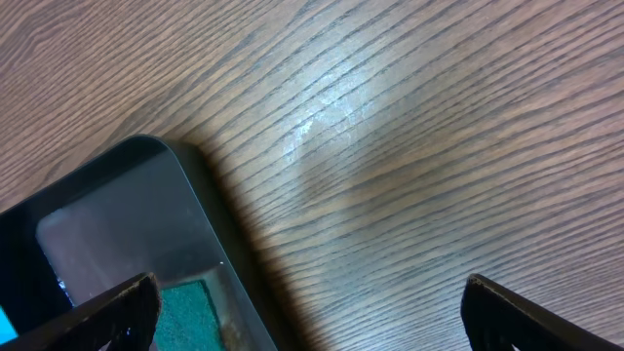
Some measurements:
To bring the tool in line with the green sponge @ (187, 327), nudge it left.
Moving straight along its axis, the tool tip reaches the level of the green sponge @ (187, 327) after 8.4 centimetres.
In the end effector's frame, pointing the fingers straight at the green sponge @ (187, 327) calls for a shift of 8.6 centimetres to the left and 11.8 centimetres down.
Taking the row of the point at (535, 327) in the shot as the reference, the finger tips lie above it.
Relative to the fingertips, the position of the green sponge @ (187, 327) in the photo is lower.
